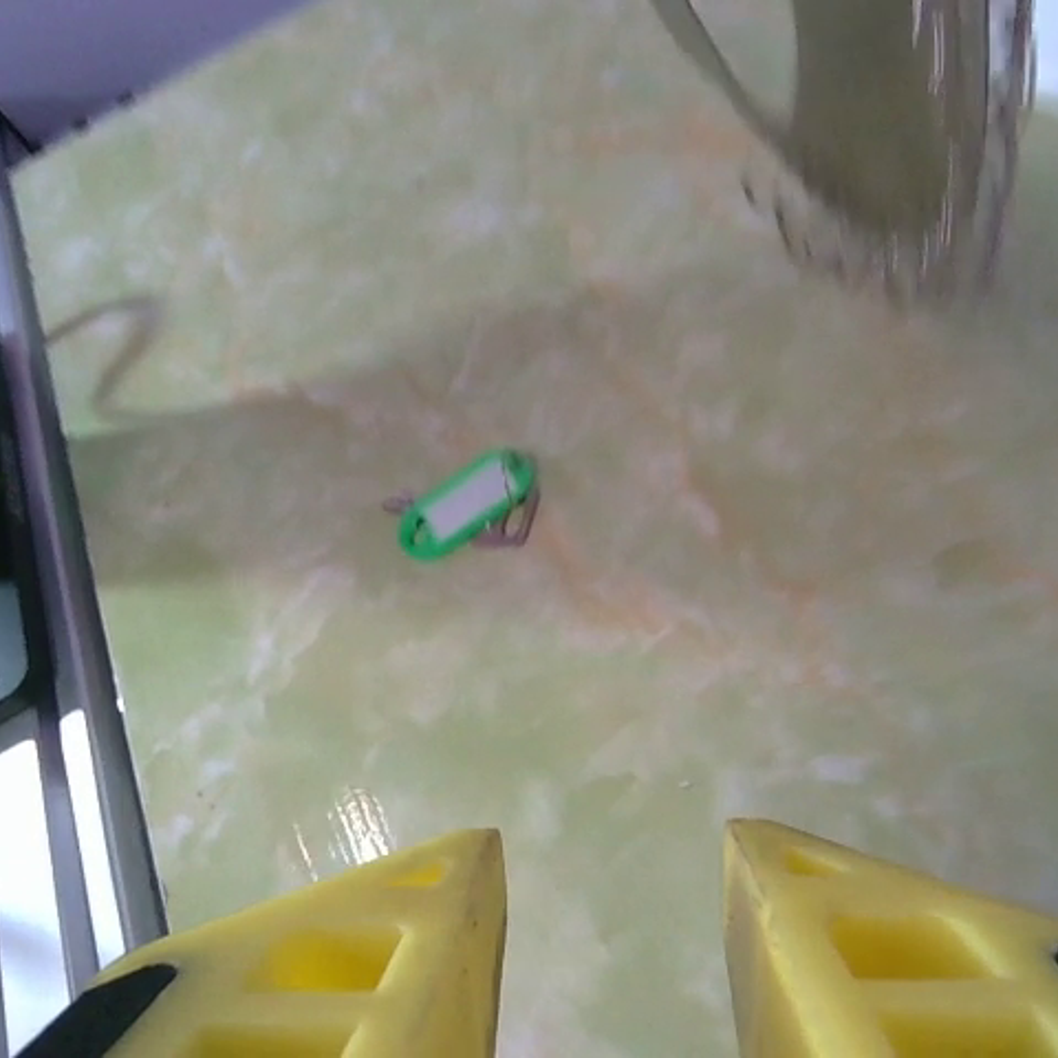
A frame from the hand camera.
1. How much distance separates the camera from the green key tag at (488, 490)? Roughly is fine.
Around 11 inches.
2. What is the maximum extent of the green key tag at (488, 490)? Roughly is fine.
I make the green key tag at (488, 490) about 2 inches.
